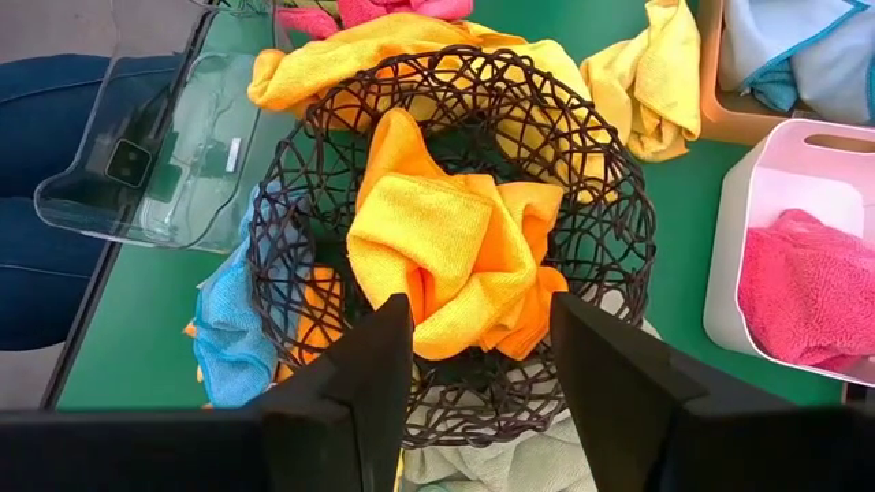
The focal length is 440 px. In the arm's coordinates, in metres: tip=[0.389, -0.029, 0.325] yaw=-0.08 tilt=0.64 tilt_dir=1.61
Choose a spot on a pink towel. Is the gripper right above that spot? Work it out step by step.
Pink towel: pixel (807, 289)
Spot straight below the gripper: (479, 355)
Offset right in the picture ≈ 0.241 m
Offset up in the picture ≈ 0.043 m
Picture right, in the arm's axes = (cos(yaw), sin(yaw)) = (cos(-0.08), sin(-0.08)) = (0.997, -0.080)
Picture up, in the arm's axes = (-sin(yaw), cos(yaw)) = (0.080, 0.997)
Move = offset right × picture right + offset up × picture up = 0.241 × (0.997, -0.080) + 0.043 × (0.080, 0.997) = (0.244, 0.024) m
Goal = tip + move = (0.389, -0.029) + (0.244, 0.024) = (0.633, -0.005) m
Length of the move = √(0.244² + 0.024²) = 0.245 m
Lined up (within 0.02 m)? 0.245 ≥ 0.02, so no
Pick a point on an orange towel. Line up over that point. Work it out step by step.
Orange towel: pixel (447, 231)
Spot straight below the gripper: (479, 355)
Offset right in the picture ≈ -0.021 m
Offset up in the picture ≈ 0.086 m
Picture right, in the arm's axes = (cos(yaw), sin(yaw)) = (cos(-0.08), sin(-0.08)) = (0.997, -0.080)
Picture up, in the arm's axes = (-sin(yaw), cos(yaw)) = (0.080, 0.997)
Move = offset right × picture right + offset up × picture up = -0.021 × (0.997, -0.080) + 0.086 × (0.080, 0.997) = (-0.014, 0.087) m
Goal = tip + move = (0.389, -0.029) + (-0.014, 0.087) = (0.375, 0.058) m
Length of the move = √((-0.014)² + 0.087²) = 0.088 m
Already lined up (within 0.02 m)? 0.088 ≥ 0.02, so no
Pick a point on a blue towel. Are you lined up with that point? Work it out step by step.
Blue towel: pixel (235, 350)
Spot straight below the gripper: (479, 355)
Offset right in the picture ≈ -0.203 m
Offset up in the picture ≈ 0.003 m
Picture right, in the arm's axes = (cos(yaw), sin(yaw)) = (cos(-0.08), sin(-0.08)) = (0.997, -0.080)
Picture up, in the arm's axes = (-sin(yaw), cos(yaw)) = (0.080, 0.997)
Move = offset right × picture right + offset up × picture up = -0.203 × (0.997, -0.080) + 0.003 × (0.080, 0.997) = (-0.202, 0.019) m
Goal = tip + move = (0.389, -0.029) + (-0.202, 0.019) = (0.187, -0.010) m
Length of the move = √((-0.202)² + 0.019²) = 0.203 m
Lined up (within 0.02 m)? 0.203 ≥ 0.02, so no
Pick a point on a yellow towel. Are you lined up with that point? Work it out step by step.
Yellow towel: pixel (639, 74)
Spot straight below the gripper: (479, 355)
Offset right in the picture ≈ 0.155 m
Offset up in the picture ≈ 0.251 m
Picture right, in the arm's axes = (cos(yaw), sin(yaw)) = (cos(-0.08), sin(-0.08)) = (0.997, -0.080)
Picture up, in the arm's axes = (-sin(yaw), cos(yaw)) = (0.080, 0.997)
Move = offset right × picture right + offset up × picture up = 0.155 × (0.997, -0.080) + 0.251 × (0.080, 0.997) = (0.175, 0.238) m
Goal = tip + move = (0.389, -0.029) + (0.175, 0.238) = (0.564, 0.209) m
Length of the move = √(0.175² + 0.238²) = 0.295 m
Lined up (within 0.02 m)? 0.295 ≥ 0.02, so no
